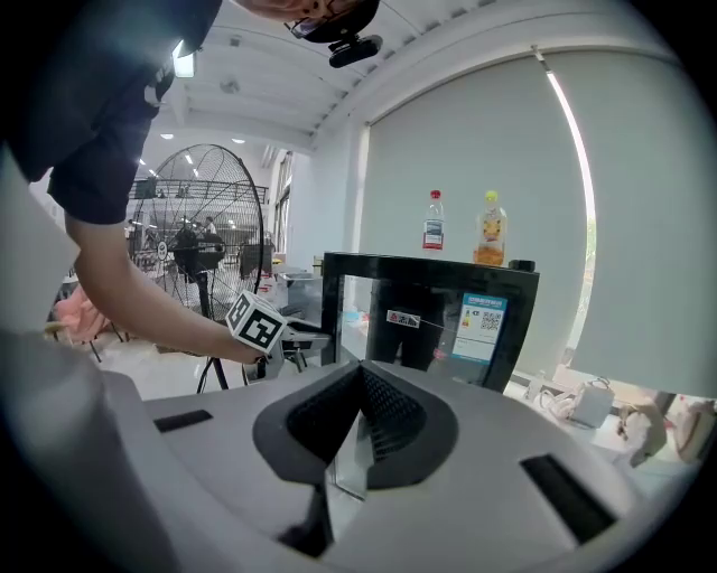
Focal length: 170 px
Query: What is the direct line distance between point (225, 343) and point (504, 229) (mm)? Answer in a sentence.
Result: The real-world distance between point (225, 343) and point (504, 229) is approximately 629 millimetres.
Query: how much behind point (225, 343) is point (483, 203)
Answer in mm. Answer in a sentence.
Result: Taking point (225, 343) as the reference, point (483, 203) is farther away by 599 millimetres.
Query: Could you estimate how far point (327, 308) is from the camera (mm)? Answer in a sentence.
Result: The depth of point (327, 308) is 359 millimetres.
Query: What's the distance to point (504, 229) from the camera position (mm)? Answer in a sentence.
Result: In camera coordinates, point (504, 229) has a depth of 333 millimetres.
